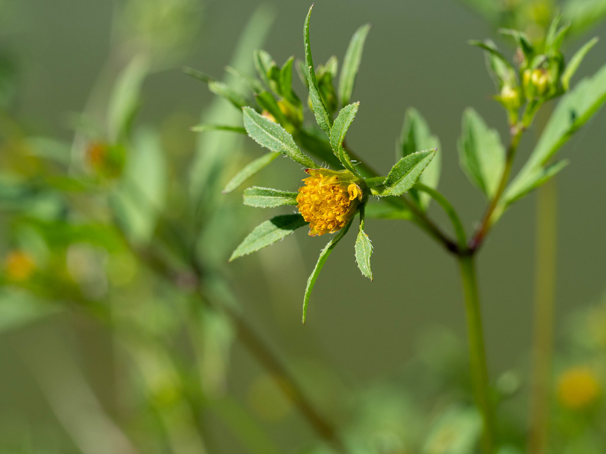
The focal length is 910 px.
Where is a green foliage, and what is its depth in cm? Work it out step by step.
Pixel: (320, 267)
Edge pixels: (303, 323), (350, 222)
Apparent size = sqrt((350 - 303)**2 + (323 - 222)**2) = 111 px
Actual size ~ 1.7 cm
Distance = focal length * actual size / apparent size = 910 * 1.7 / 111 = 13.9 cm
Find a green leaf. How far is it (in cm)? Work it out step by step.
Pixel: (313, 84)
Edge pixels: (311, 5), (326, 133)
Apparent size = sqrt((326 - 311)**2 + (133 - 5)**2) = 129 px
Actual size ~ 2.0 cm
Distance = focal length * actual size / apparent size = 910 * 2.0 / 129 = 14.1 cm
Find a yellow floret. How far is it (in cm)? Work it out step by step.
Pixel: (328, 200)
Edge pixels: (313, 235), (339, 172)
Apparent size = sqrt((339 - 313)**2 + (235 - 172)**2) = 68 px
Actual size ~ 1.2 cm
Distance = focal length * actual size / apparent size = 910 * 1.2 / 68 = 16.1 cm
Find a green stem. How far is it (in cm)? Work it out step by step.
Pixel: (448, 211)
Edge pixels: (422, 182), (466, 246)
Apparent size = sqrt((466 - 422)**2 + (246 - 182)**2) = 78 px
Actual size ~ 1.3 cm
Distance = focal length * actual size / apparent size = 910 * 1.3 / 78 = 15.2 cm
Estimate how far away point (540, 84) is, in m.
0.16
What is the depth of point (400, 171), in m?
0.14
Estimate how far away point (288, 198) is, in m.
0.15
